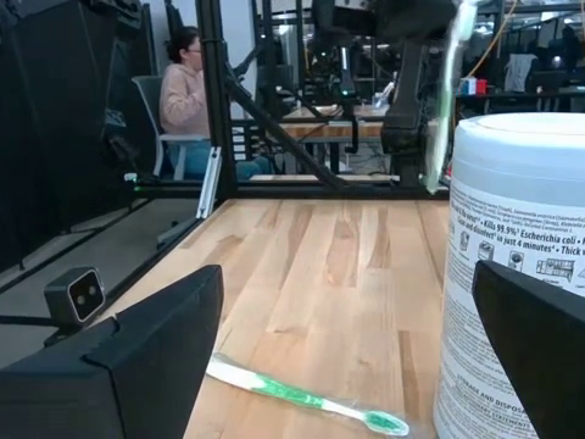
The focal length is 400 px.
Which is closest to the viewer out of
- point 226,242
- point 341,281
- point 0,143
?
point 341,281

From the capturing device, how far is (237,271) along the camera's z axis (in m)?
0.525

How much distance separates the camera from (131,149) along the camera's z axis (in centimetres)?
86.0

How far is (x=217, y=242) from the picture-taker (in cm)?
62.2

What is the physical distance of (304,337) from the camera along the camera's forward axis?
1.270 feet

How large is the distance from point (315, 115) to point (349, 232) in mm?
1440

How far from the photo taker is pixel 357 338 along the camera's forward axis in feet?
1.242

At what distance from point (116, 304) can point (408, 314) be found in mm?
328

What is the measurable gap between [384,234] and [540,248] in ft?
1.516

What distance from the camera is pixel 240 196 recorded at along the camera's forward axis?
0.831m

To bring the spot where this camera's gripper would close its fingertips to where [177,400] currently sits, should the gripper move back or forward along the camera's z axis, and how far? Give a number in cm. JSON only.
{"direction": "back", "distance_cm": 2.6}

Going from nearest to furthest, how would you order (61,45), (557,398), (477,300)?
(557,398) → (477,300) → (61,45)

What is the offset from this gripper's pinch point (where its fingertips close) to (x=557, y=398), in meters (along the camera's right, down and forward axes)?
(0.036, 0.018, -0.032)

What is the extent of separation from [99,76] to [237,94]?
3033mm

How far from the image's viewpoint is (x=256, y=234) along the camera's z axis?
63.9cm

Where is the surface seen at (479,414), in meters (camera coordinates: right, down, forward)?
(0.094, 0.098, 0.192)

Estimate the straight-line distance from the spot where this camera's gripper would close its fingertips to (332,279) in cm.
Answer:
38.4

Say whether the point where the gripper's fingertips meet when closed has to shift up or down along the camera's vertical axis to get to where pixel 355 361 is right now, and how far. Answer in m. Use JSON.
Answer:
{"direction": "down", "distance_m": 0.107}

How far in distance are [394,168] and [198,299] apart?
74.6cm

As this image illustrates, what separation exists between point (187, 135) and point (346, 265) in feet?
6.305

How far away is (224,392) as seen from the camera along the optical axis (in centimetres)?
32.6

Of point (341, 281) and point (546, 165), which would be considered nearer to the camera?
point (546, 165)

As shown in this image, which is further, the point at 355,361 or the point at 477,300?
the point at 355,361

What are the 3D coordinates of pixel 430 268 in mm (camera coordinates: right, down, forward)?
(177, 63, 496)

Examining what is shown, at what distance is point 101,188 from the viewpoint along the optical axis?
11.242 feet

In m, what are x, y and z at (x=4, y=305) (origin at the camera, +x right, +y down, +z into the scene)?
(-1.551, 0.464, 2.235)

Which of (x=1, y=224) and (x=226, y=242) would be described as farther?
(x=1, y=224)
